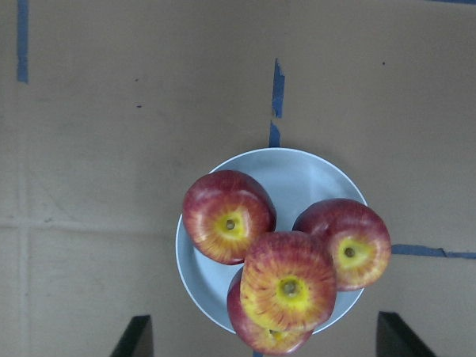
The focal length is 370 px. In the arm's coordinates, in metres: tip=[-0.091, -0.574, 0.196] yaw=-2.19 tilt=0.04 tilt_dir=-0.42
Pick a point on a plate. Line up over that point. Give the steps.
Plate: pixel (298, 178)
Spot straight below the gripper: (256, 278)
Offset right in the image ≈ 0.046 m
Offset up in the image ≈ 0.058 m
Image right, in the arm's axes = (cos(yaw), sin(yaw)) = (cos(-2.19), sin(-2.19)) = (-0.580, -0.814)
Image up, in the arm's axes = (-sin(yaw), cos(yaw)) = (0.814, -0.580)
Move = offset right · image right + offset up · image up = 0.046 · (-0.580, -0.814) + 0.058 · (0.814, -0.580) = (0.021, -0.071) m
Goal = tip + move = (-0.091, -0.574) + (0.021, -0.071) = (-0.070, -0.645) m
Length of the move = √(0.021² + (-0.071)²) = 0.074 m
Lined up to begin with (within 0.02 m)? 0.074 ≥ 0.02, so no
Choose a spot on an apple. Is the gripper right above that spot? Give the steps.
Apple: pixel (352, 231)
Spot straight below the gripper: (256, 278)
Offset right in the image ≈ 0.078 m
Offset up in the image ≈ 0.019 m
Image right, in the arm's axes = (cos(yaw), sin(yaw)) = (cos(-2.19), sin(-2.19)) = (-0.580, -0.814)
Image up, in the arm's axes = (-sin(yaw), cos(yaw)) = (0.814, -0.580)
Move = offset right · image right + offset up · image up = 0.078 · (-0.580, -0.814) + 0.019 · (0.814, -0.580) = (-0.030, -0.075) m
Goal = tip + move = (-0.091, -0.574) + (-0.030, -0.075) = (-0.121, -0.649) m
Length of the move = √((-0.030)² + (-0.075)²) = 0.081 m
Lined up (within 0.02 m)? 0.081 ≥ 0.02, so no
